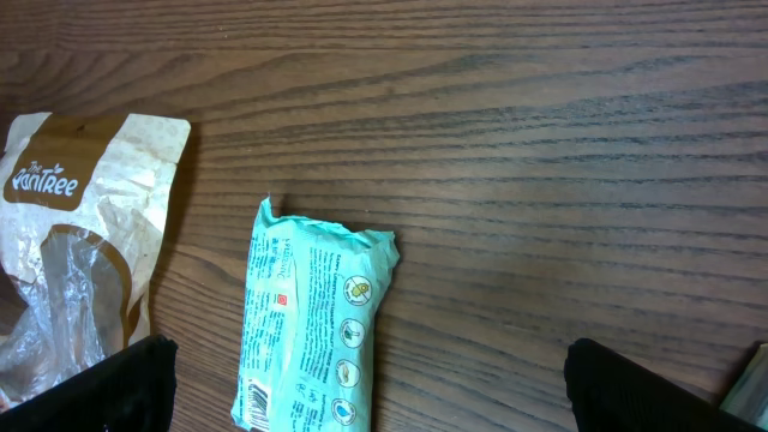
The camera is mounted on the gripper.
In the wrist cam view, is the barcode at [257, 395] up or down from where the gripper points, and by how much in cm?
9.0 cm down
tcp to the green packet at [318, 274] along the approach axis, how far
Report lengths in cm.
about 7.6 cm
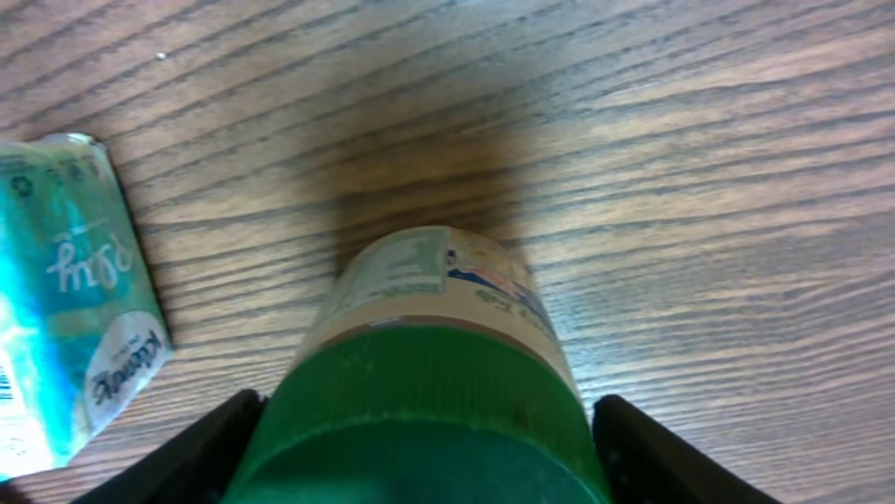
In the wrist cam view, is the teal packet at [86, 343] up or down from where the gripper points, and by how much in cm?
0.4 cm up
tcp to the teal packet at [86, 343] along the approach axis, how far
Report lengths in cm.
about 1.9 cm
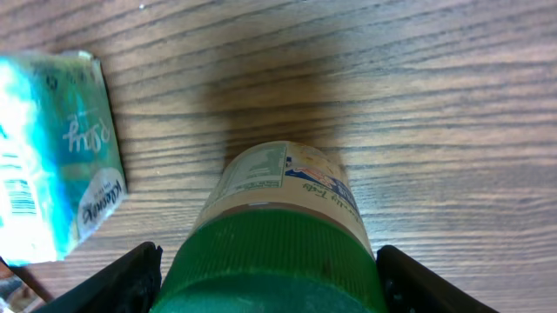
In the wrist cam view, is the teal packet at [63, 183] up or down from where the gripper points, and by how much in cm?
1.9 cm up
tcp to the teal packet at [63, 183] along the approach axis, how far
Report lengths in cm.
about 1.6 cm
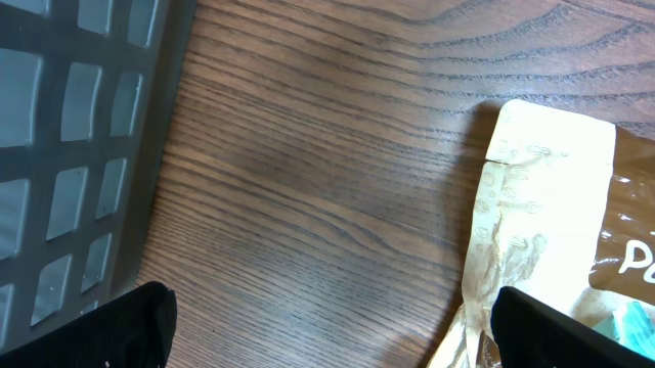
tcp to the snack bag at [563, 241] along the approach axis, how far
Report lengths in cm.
about 2.9 cm
